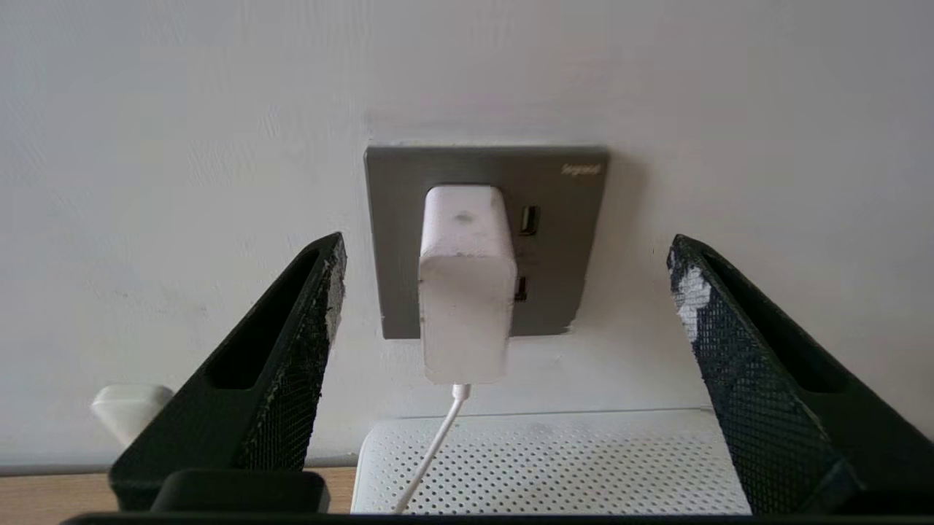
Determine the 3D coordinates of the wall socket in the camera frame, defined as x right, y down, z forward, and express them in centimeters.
(4.2, -1.9, 17.9)
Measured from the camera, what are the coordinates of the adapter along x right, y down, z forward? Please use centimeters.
(0.1, 0.7, 13.9)
